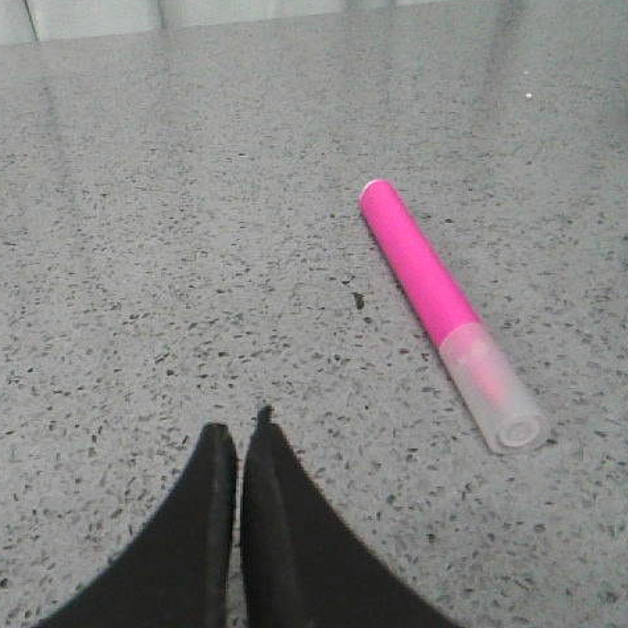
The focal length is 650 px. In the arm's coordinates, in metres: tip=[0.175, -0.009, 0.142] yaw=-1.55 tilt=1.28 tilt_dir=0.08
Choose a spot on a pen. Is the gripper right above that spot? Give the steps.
Pen: pixel (450, 313)
Going straight down, the gripper lands at: (264, 588)
Error right in the picture ≈ 0.058 m
Error up in the picture ≈ 0.076 m
Picture right, in the arm's axes = (cos(yaw), sin(yaw)) = (cos(-1.55), sin(-1.55)) = (0.021, -1.000)
Picture up, in the arm's axes = (-sin(yaw), cos(yaw)) = (1.000, 0.021)
Move = error right × picture right + error up × picture up = 0.058 × (0.021, -1.000) + 0.076 × (1.000, 0.021) = (0.077, -0.056) m
Goal = tip + move = (0.175, -0.009) + (0.077, -0.056) = (0.252, -0.065) m
Distance to move = √(0.077² + (-0.056)²) = 0.095 m
Lined up (within 0.02 m)? 0.095 ≥ 0.02, so no
